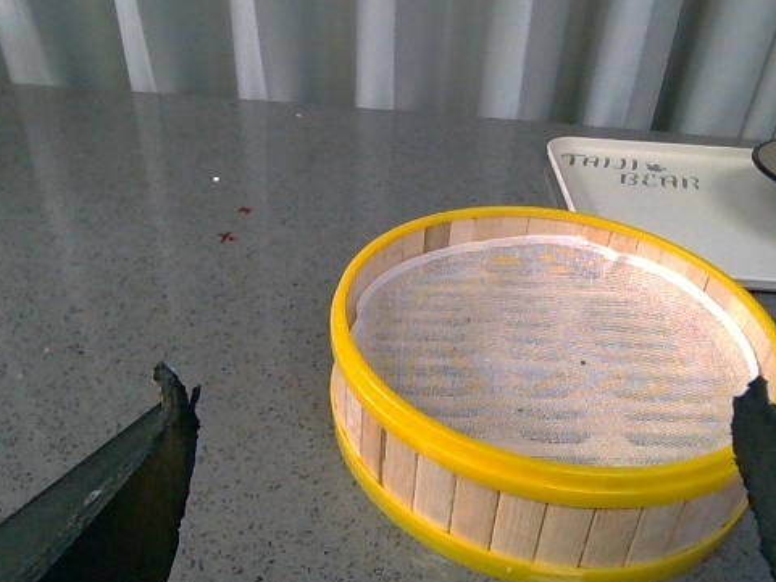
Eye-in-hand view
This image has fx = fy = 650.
| the bamboo steamer @ (536, 521) position wrt fingertips (cm; count right and up and forward as positive) | 4.3, -13.2, 8.8 |
